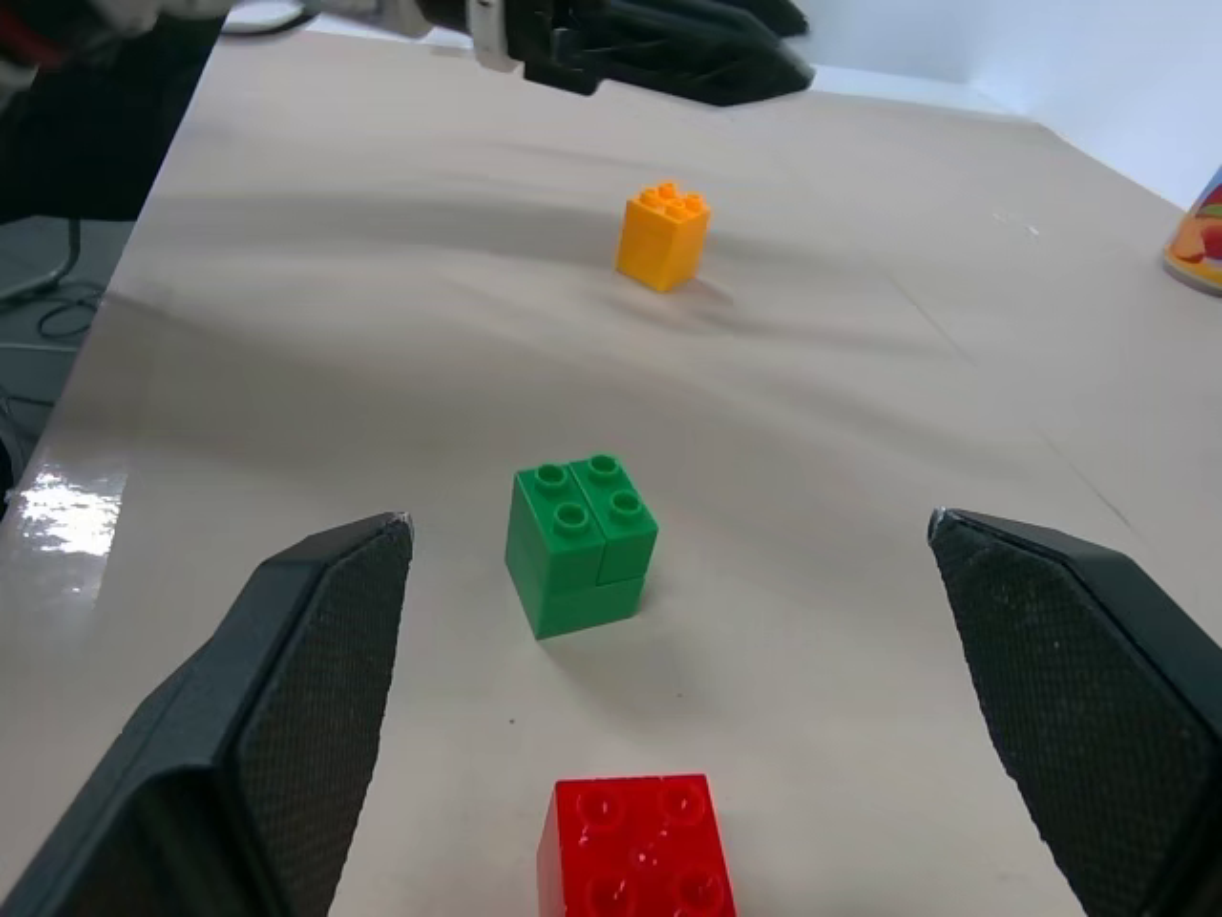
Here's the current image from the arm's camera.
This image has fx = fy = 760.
Along the image's vertical axis, the orange-yellow cube at [663, 220] is displaced from the red cube at [631, 849] in this direction: up.
Distance to the camera of the red cube at [631, 849], compared with the orange-yellow cube at [663, 220]: closer.
